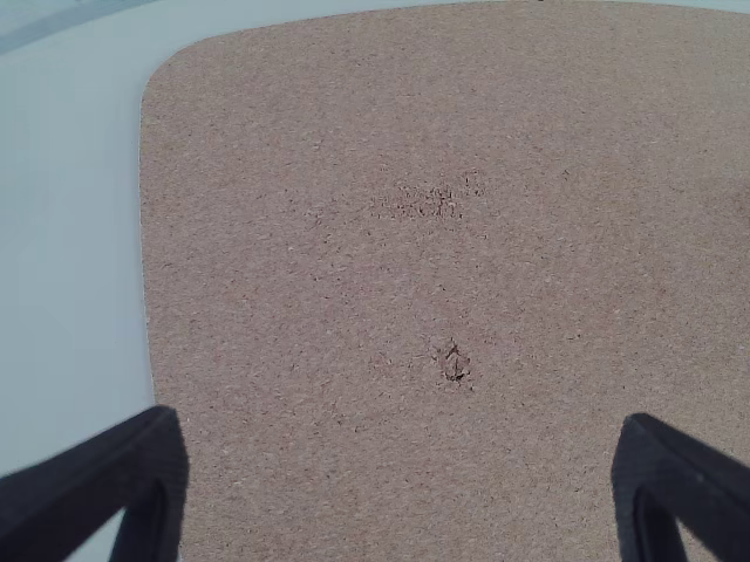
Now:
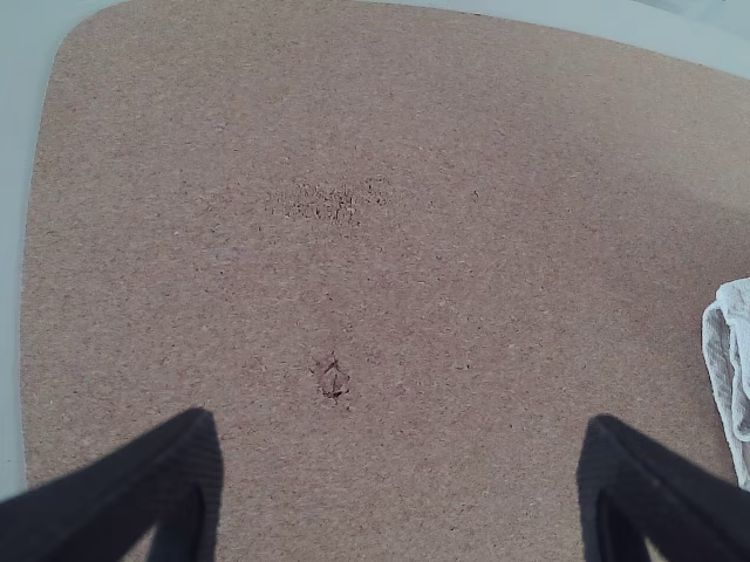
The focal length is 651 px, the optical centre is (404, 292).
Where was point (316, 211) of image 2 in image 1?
[420, 209]
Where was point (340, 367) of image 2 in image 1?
[460, 351]
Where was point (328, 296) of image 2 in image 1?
[441, 287]
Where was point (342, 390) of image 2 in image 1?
[464, 372]
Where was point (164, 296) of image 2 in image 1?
[287, 308]
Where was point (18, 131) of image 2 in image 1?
[118, 176]
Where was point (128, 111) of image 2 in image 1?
[225, 143]
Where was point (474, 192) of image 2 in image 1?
[564, 171]
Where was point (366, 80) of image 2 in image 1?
[446, 80]
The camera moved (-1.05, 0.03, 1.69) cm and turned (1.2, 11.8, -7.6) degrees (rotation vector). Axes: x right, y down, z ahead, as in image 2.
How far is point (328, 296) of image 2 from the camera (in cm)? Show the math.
In image 1: (441, 287)
Lens distortion: small
With the camera's turn undone = (441, 287) rotated by (-1.2, -11.8, 7.6) degrees = (306, 297)
Shift in x = 306 − 328 = -22 px
Pixels from centre = 306 − 404 = -98 px
Depth = (focal length × move right − pixels from centre × move ahead) ÷ shift = (651 × (-1.05) − (-98) × 1.69) ÷ (-22) = (-683.55 − (-165.62)) ÷ (-22) = -517.93 ÷ (-22) = 23.5 cm
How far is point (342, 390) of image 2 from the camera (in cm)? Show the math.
In image 1: (464, 372)
Lens distortion: small
With the camera's turn undone = (464, 372) rotated by (-1.2, -11.8, 7.6) degrees = (318, 385)
Shift in x = 318 − 342 = -24 px
Pixels from centre = 318 − 404 = -86 px
Depth = (focal length × move right − pixels from centre × move ahead) ÷ shift = (651 × (-1.05) − (-86) × 1.69) ÷ (-24) = (-683.55 − (-145.34)) ÷ (-24) = -538.21 ÷ (-24) = 22.4 cm
